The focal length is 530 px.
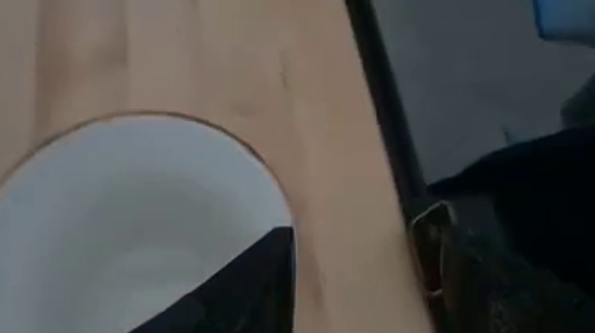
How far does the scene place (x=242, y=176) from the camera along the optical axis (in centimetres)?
17.8

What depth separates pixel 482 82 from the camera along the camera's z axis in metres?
1.256

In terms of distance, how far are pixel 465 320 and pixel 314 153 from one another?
235 millimetres

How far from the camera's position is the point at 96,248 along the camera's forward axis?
6.23 inches

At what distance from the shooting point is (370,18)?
377 mm

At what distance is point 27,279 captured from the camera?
0.493ft

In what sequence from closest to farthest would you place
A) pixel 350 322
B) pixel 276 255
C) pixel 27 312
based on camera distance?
pixel 276 255 < pixel 27 312 < pixel 350 322

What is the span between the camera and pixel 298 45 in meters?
0.354

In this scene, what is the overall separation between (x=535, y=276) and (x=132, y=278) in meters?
0.115

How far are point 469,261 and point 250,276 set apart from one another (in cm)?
3.6

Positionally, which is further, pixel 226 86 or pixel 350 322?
pixel 226 86

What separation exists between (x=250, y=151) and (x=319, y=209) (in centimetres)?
13.0

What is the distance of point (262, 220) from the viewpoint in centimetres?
17.2

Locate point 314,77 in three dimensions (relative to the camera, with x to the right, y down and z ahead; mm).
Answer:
(11, -57, 345)

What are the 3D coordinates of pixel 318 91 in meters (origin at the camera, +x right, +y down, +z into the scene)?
(0.013, -0.048, 0.341)

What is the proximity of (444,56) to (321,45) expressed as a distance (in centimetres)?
99.0

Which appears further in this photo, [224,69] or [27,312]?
[224,69]

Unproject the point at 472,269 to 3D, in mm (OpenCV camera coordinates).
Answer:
(29, 17, 86)

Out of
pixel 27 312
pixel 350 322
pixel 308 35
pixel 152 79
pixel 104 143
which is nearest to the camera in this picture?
pixel 27 312

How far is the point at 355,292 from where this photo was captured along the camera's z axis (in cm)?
28.9

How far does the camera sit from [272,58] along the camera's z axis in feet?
1.131

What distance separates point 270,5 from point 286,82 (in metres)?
0.063

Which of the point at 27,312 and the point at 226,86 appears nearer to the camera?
the point at 27,312
